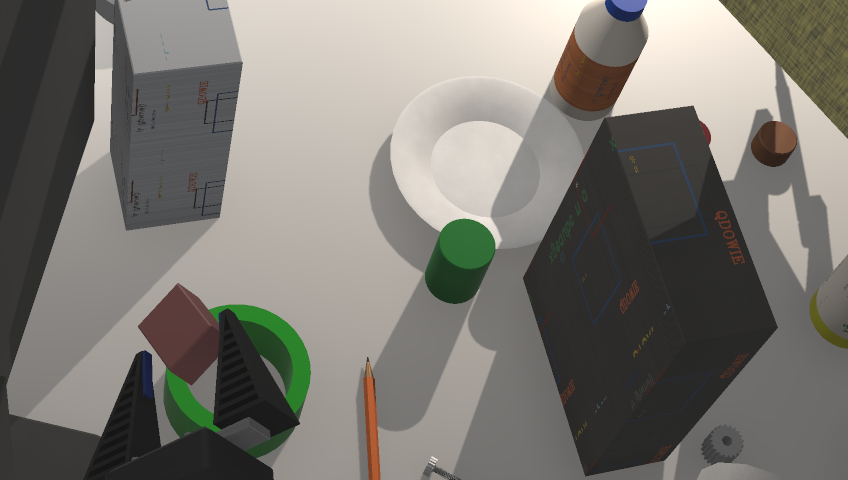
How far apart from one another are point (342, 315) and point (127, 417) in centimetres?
38.2

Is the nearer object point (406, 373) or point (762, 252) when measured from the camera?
point (406, 373)

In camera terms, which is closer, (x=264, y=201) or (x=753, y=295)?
(x=753, y=295)

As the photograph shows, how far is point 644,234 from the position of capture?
1.077 m

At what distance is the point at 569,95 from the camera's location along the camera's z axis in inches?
54.19

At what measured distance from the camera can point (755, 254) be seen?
4.482ft

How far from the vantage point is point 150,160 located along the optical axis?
1.192 meters

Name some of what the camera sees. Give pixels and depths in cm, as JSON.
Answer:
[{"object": "cylinder", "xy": [459, 261], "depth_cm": 124.7}, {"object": "block", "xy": [183, 334], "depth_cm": 90.9}]

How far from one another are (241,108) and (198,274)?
0.152 meters

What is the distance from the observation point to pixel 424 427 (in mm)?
1245

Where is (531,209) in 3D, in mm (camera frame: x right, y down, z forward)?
(85, -24, 1340)

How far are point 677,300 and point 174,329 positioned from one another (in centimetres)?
32.5

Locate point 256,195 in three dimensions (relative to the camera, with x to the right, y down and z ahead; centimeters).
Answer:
(-12.9, -3.4, 131.1)

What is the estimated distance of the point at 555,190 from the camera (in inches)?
53.08

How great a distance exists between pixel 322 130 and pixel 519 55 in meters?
0.187

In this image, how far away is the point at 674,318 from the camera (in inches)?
41.41

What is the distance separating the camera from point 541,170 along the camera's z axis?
53.62 inches

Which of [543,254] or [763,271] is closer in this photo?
[543,254]
